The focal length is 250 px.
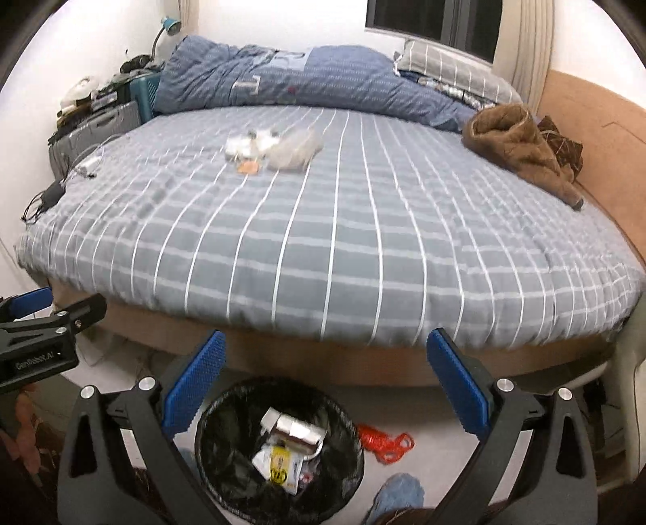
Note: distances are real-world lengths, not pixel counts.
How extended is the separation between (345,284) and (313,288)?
1.20 inches

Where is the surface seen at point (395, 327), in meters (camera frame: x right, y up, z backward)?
(0.066, -0.064, -0.236)

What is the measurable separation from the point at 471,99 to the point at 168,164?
3.792 ft

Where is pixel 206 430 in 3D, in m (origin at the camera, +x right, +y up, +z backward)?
(-0.211, -0.287, -0.317)

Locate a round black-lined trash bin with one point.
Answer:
[226, 480]

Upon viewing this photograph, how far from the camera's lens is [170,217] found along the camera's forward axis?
26.8cm

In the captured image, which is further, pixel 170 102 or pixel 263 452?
pixel 170 102

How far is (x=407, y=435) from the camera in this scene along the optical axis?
19.93 inches

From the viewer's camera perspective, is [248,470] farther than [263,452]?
No

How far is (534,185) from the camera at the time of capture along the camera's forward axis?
0.528 m

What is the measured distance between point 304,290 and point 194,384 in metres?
0.165

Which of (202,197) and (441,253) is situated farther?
(202,197)

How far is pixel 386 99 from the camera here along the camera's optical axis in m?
0.821

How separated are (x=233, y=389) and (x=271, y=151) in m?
0.415

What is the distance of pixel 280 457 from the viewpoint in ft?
1.399

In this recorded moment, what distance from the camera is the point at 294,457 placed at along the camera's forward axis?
1.398 ft

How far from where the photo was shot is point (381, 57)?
0.810 m

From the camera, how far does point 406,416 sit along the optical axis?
561mm
